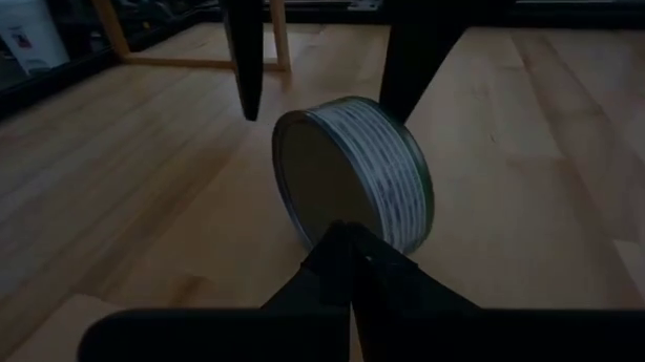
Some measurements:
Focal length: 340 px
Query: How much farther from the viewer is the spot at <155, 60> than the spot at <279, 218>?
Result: Something like 237 mm.
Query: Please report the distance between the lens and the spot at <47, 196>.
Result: Approximately 240 mm.
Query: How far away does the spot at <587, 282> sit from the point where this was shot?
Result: That's 165 mm.
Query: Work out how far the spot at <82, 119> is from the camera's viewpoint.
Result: I'd estimate 335 mm.
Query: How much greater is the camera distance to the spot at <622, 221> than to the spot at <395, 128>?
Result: Looks like 67 mm.
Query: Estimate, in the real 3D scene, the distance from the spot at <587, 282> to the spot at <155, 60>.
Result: Roughly 497 mm.
